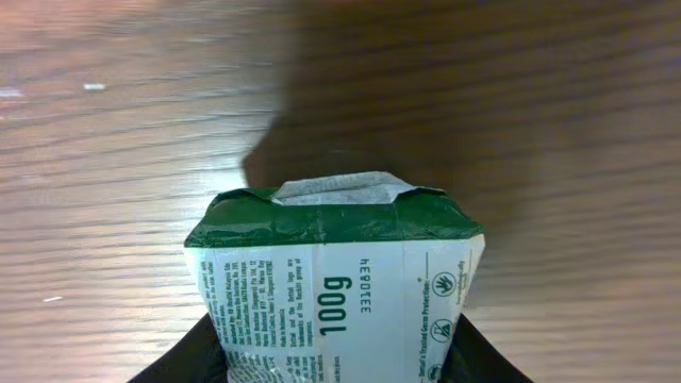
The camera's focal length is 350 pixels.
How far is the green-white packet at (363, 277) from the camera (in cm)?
6.6
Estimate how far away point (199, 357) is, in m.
0.060
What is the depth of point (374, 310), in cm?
6.7
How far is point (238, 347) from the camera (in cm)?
7.0
